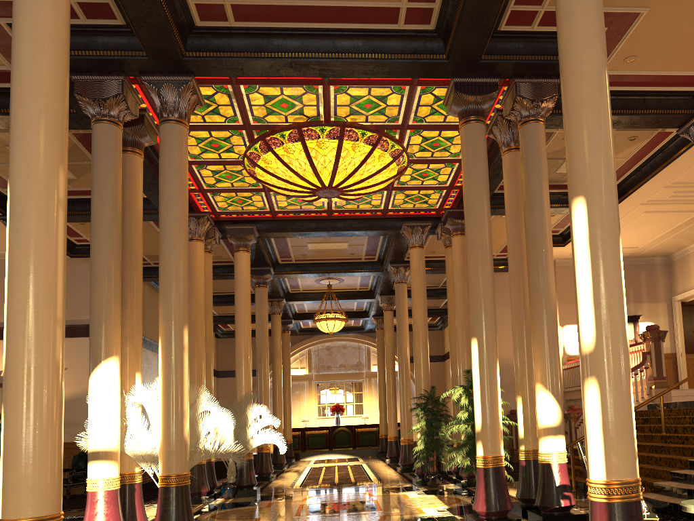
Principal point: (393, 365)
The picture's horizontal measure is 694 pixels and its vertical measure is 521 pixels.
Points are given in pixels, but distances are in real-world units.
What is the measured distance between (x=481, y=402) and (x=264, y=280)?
34.5ft

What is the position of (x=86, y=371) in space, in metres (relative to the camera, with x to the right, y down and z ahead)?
(-7.89, 0.15, 15.15)

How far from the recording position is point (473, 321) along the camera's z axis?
25.2ft

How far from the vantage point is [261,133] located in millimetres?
9595

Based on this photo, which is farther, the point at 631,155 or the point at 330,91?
the point at 631,155

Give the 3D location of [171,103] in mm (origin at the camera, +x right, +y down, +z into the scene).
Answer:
(-2860, -3325, 7481)

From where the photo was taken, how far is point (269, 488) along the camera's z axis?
46.0ft

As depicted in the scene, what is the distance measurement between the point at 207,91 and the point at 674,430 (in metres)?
9.52

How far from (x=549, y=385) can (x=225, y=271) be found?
12170 mm

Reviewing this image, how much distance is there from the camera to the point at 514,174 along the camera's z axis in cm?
874

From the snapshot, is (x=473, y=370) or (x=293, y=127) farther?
(x=293, y=127)

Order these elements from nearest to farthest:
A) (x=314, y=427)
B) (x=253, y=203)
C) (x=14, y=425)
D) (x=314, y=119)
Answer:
(x=14, y=425), (x=314, y=119), (x=253, y=203), (x=314, y=427)

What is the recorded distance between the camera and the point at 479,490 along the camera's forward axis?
7476mm

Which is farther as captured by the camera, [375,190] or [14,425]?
[375,190]

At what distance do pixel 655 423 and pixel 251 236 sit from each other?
9.42 meters

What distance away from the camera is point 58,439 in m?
3.87

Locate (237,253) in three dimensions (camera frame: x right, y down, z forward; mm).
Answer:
(-3487, -2483, 13050)

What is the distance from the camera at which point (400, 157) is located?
10.3 metres

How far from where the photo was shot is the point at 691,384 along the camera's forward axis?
770 inches

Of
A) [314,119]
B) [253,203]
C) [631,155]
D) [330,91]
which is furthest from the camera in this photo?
[253,203]

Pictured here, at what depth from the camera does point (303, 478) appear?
16.2 metres

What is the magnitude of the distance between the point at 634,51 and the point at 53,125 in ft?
23.8

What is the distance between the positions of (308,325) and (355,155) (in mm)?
18588
